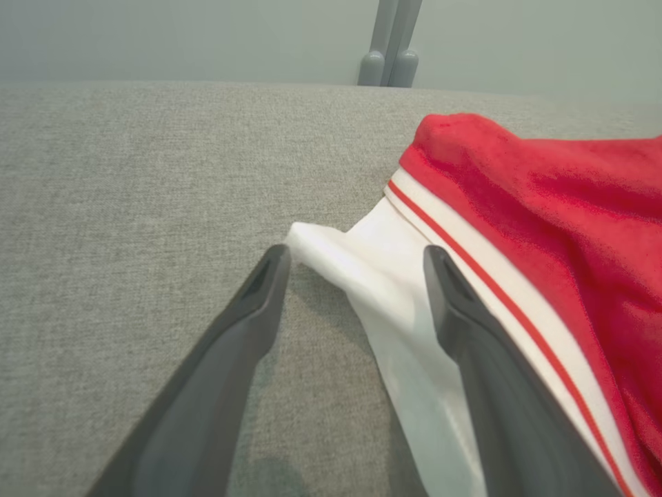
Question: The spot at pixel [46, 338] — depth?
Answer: Somewhere near 110 mm.

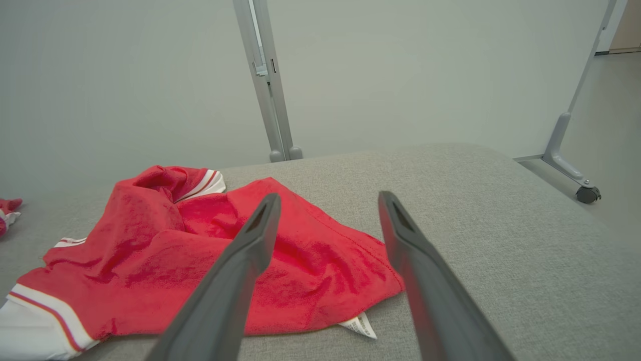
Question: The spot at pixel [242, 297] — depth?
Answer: Somewhere near 68 mm.

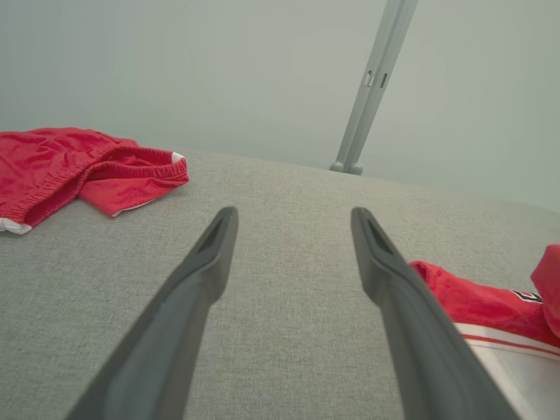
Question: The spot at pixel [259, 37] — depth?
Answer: Somewhere near 598 mm.

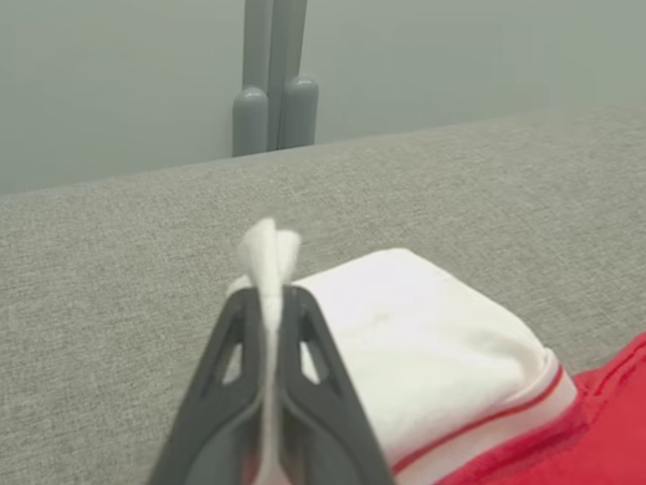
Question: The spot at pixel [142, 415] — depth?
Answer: Somewhere near 180 mm.

